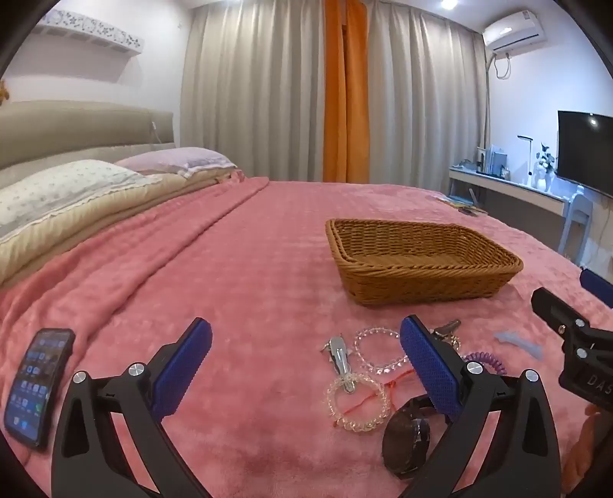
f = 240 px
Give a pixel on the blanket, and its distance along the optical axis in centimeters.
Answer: (x=249, y=268), 33.5 cm
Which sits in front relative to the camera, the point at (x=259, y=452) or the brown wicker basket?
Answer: The point at (x=259, y=452) is closer.
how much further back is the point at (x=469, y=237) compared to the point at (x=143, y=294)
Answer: Around 11.2 cm, I think.
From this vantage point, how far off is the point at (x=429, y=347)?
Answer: It's roughly 7.8 cm from the lens.
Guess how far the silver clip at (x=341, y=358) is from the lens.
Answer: Roughly 19.0 cm from the viewpoint.
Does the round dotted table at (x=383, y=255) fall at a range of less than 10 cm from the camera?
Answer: This photo doesn't show any round dotted table.
